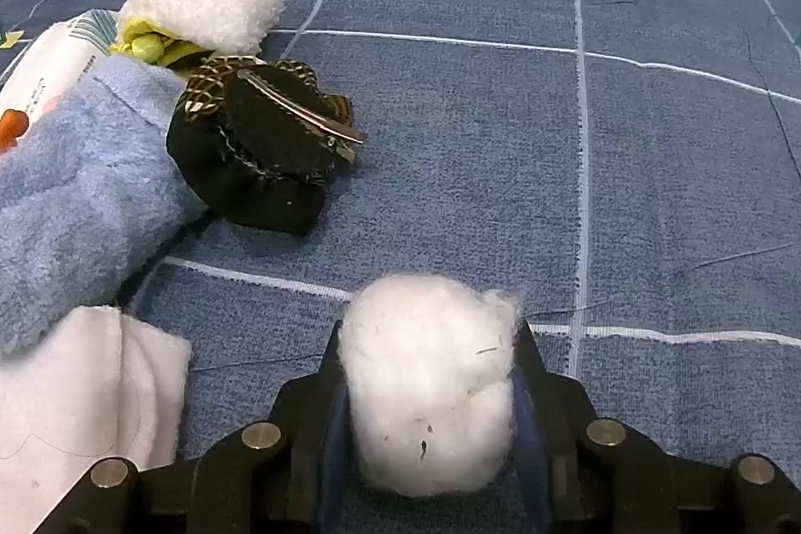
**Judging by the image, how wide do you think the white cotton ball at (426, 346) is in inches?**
approx. 1.2 in

